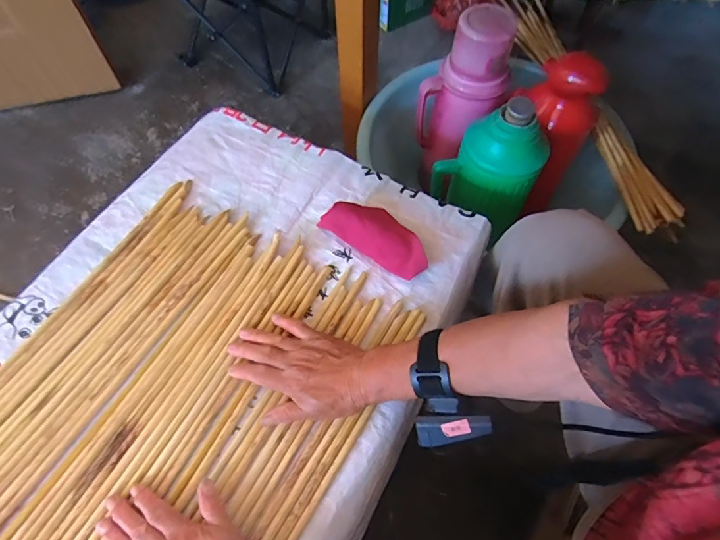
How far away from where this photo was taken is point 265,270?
0.524 m

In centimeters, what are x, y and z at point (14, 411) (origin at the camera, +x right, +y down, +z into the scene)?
(-35.5, 14.6, 45.1)

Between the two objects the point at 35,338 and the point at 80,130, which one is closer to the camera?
the point at 35,338

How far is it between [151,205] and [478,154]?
44.8cm

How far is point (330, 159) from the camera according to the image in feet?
1.992

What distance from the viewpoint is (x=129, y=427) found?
1.458 ft

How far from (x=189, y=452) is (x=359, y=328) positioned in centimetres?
21.2

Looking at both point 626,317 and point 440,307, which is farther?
point 440,307

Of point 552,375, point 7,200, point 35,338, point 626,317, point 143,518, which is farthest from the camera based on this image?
point 7,200

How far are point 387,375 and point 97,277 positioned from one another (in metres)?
0.371

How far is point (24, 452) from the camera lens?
1.427 ft

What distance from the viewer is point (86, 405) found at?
0.455 metres

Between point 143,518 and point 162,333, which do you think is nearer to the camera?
point 143,518

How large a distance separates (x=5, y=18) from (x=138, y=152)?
1.126ft

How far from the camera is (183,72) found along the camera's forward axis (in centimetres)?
110.3

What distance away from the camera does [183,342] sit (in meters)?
0.488

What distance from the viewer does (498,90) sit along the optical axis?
0.697 metres

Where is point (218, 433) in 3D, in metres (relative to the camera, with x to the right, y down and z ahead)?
(-0.144, 0.166, 0.447)

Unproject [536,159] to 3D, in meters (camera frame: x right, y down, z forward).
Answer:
(0.248, -0.155, 0.617)

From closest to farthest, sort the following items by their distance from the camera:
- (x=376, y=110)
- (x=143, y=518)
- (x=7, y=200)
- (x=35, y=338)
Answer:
(x=143, y=518), (x=35, y=338), (x=376, y=110), (x=7, y=200)

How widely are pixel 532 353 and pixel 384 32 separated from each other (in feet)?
3.543

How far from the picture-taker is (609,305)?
11.13 inches

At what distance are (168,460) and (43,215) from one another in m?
0.746
